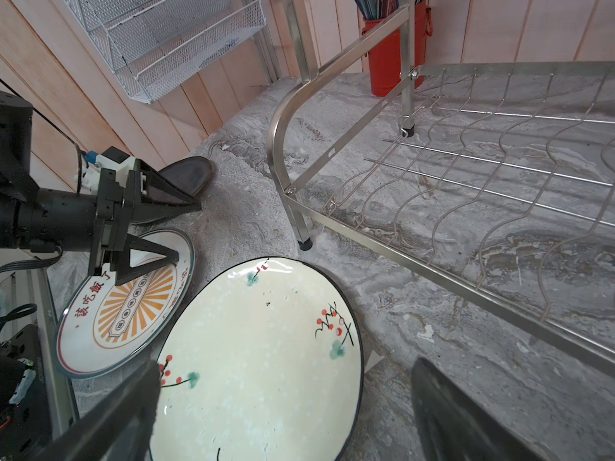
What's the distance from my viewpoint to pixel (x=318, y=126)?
Approximately 49.5 cm
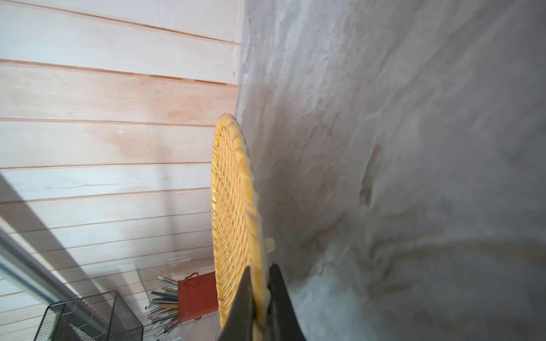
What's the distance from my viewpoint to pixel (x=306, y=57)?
Approximately 10.9 cm
